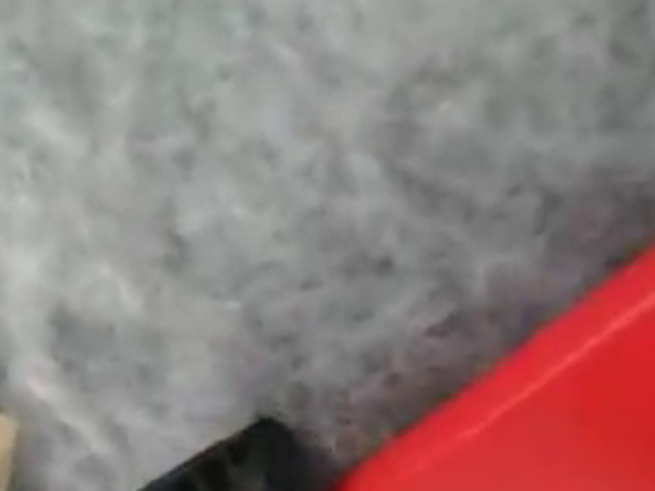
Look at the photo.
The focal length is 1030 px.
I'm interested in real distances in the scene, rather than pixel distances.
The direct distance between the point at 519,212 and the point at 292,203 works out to 0.025 m.
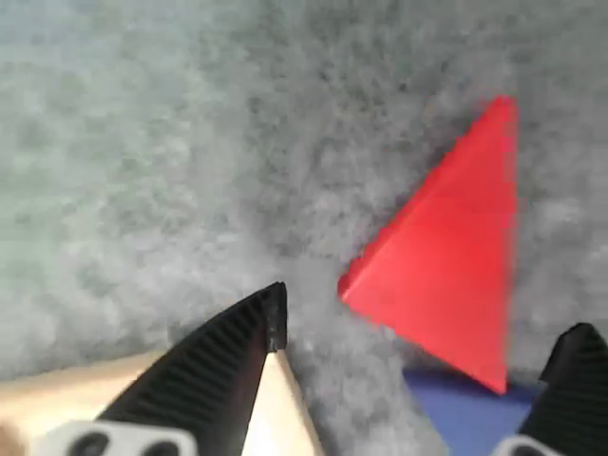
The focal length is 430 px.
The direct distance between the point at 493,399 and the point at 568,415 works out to 0.073 m.
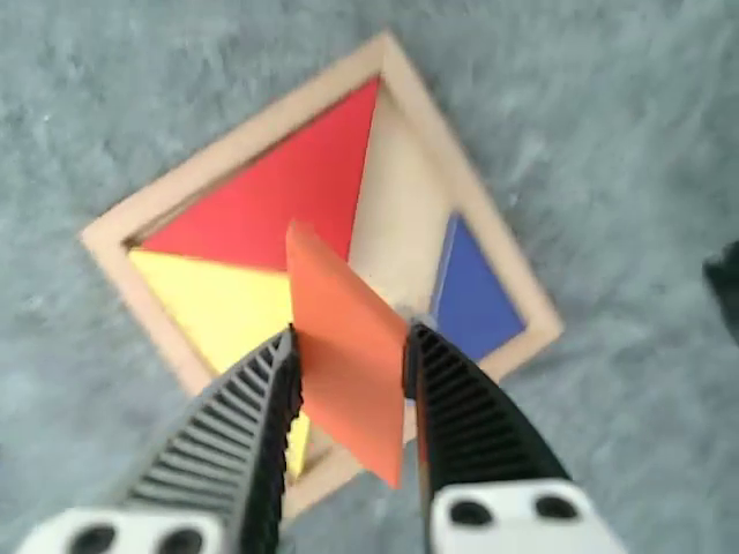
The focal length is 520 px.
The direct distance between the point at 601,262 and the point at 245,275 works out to 0.110 m.
